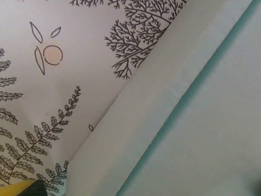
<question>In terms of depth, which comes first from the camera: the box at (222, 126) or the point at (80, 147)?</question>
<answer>The box at (222, 126).</answer>
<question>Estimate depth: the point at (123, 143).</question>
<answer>69 mm.</answer>
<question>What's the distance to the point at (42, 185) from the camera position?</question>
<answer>95 mm.</answer>
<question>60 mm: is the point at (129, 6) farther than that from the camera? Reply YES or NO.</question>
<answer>YES.</answer>
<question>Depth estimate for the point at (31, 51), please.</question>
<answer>94 mm.</answer>
